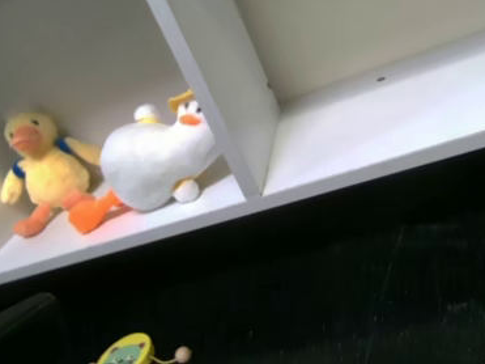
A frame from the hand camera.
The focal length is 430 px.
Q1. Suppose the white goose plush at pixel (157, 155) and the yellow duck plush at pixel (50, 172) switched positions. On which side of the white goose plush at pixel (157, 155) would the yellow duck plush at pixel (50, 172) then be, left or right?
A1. Right

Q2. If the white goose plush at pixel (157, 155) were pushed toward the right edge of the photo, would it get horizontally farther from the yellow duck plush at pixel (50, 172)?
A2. Yes

